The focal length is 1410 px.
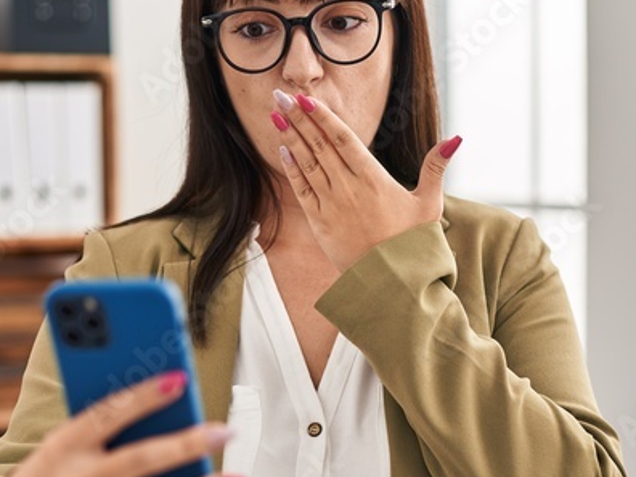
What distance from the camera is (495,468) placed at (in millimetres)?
1009

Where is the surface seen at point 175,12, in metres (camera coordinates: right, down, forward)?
(-0.38, -0.60, 3.78)

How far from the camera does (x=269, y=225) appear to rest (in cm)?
120

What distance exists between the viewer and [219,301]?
1142mm

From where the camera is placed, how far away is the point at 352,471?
110 cm

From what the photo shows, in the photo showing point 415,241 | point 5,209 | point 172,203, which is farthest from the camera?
point 5,209

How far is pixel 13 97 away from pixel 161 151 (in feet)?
1.71

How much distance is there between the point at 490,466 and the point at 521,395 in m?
0.06

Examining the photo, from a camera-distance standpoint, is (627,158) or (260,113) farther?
(627,158)

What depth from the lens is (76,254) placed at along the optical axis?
11.9 feet

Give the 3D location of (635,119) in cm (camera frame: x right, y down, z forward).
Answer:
(59, -22, 264)

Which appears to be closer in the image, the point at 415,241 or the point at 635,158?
the point at 415,241

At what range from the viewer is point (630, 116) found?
2653 mm

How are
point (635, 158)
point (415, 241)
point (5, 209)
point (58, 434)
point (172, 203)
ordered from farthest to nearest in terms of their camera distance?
point (5, 209), point (635, 158), point (172, 203), point (415, 241), point (58, 434)

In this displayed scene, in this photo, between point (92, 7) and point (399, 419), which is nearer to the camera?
point (399, 419)

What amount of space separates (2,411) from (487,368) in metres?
2.67

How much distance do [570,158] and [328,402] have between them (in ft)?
6.95

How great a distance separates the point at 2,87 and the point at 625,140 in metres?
1.49

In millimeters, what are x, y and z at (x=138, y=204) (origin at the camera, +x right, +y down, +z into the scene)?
(-478, -89, 3787)

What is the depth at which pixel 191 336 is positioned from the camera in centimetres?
112

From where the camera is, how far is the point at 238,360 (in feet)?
3.73

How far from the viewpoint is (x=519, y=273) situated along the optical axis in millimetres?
1154

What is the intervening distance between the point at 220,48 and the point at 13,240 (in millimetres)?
2335
